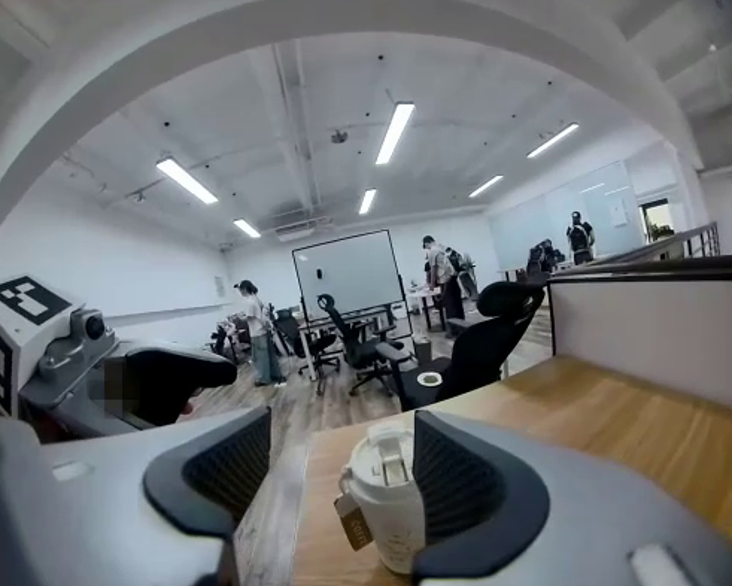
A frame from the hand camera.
What is the direct line distance between the surface at (239, 395) and the surface at (440, 363) (m)? 2.76 meters.
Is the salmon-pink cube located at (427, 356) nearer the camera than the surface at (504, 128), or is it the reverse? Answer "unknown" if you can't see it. unknown
Locate a bottle with one point. Answer "unknown" if you can't see it. (388, 506)
depth from camera for the surface at (377, 295)
Report lengths in m. 2.70 meters.
